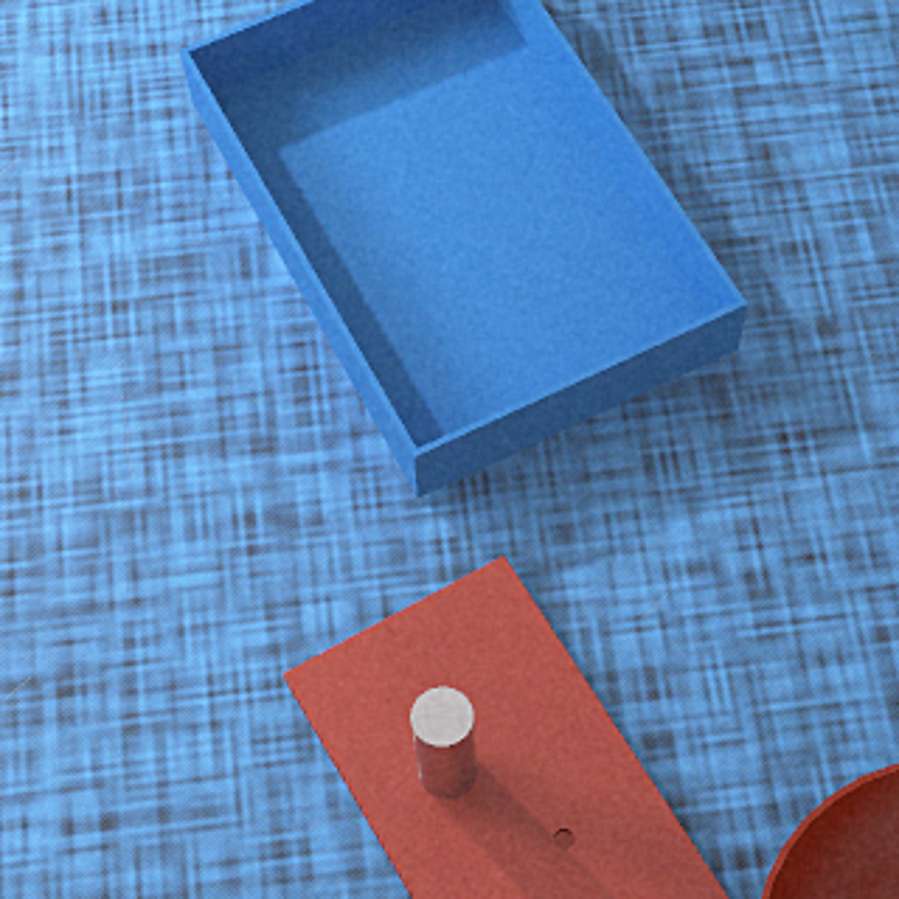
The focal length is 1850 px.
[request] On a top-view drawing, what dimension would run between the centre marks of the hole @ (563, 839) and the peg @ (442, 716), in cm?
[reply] Approximately 6.0 cm
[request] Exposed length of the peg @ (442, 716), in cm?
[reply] Approximately 6.9 cm
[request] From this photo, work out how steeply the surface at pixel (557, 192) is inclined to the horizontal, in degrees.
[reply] Approximately 0 deg
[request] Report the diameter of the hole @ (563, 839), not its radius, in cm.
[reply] Approximately 0.9 cm
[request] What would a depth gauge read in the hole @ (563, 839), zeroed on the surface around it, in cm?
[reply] Approximately 0.4 cm
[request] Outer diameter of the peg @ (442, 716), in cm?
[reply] Approximately 2.6 cm
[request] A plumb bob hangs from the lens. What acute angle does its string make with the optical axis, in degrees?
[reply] Approximately 29 deg
